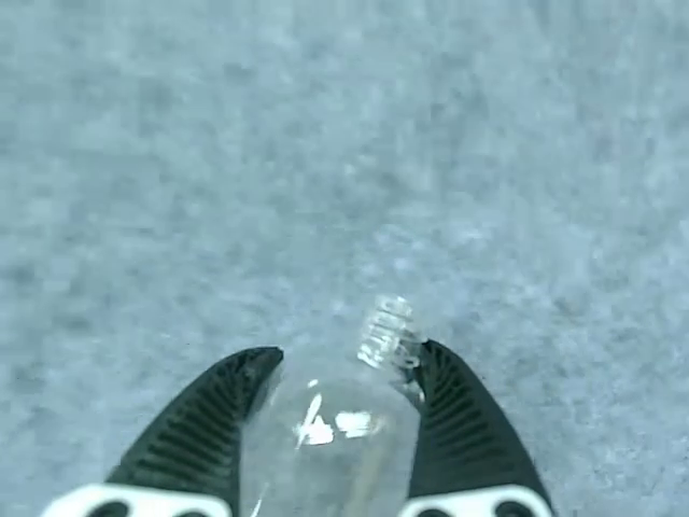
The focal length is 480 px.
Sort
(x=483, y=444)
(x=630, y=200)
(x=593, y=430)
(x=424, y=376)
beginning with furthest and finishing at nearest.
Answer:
(x=593, y=430) > (x=630, y=200) > (x=424, y=376) > (x=483, y=444)

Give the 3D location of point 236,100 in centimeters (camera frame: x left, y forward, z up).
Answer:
(3.0, 12.1, 3.9)

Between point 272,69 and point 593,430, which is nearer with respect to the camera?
point 272,69

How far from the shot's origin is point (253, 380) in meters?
0.10

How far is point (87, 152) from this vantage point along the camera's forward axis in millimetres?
122

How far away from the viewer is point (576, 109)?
5.04 inches

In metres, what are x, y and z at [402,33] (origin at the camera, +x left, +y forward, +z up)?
(-0.011, 0.119, 0.055)

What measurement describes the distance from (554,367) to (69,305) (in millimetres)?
143

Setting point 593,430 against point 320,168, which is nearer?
point 320,168

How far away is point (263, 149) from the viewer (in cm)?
12.5

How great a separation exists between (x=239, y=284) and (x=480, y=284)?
69 mm

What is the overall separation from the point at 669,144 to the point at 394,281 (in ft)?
0.28

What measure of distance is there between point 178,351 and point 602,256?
0.413 ft

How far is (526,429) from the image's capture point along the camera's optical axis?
15.7 cm

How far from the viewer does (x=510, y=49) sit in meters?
0.12

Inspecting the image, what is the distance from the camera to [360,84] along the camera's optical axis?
12.2cm

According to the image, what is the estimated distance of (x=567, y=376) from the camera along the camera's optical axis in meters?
0.15
